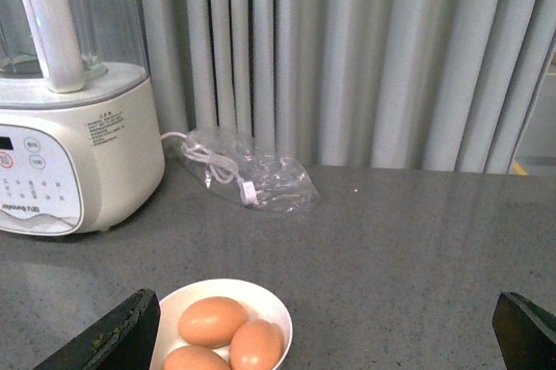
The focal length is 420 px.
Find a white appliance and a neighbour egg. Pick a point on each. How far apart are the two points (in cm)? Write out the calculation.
White appliance: pixel (57, 147), depth ≈ 41.8 cm
Neighbour egg: pixel (256, 347), depth ≈ 31.6 cm
Gap in the image plane ≈ 26.9 cm
Depth gap = 41.8 − 31.6 = 10.2 cm
Straight-line distance = √(gap in the image plane² + depth gap²) = √(26.9² + 10.2²) = 28.8 cm
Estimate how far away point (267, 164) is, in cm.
59.6
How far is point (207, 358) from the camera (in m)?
0.307
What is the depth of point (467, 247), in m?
0.509
